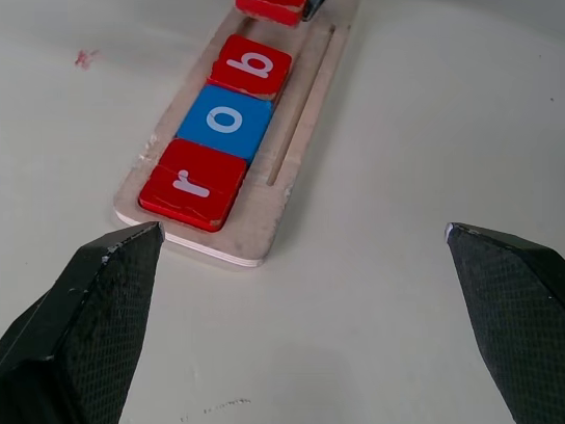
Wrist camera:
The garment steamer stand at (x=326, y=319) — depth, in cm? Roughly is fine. no garment steamer stand visible
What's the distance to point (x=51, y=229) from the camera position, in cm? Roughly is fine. ~14 cm
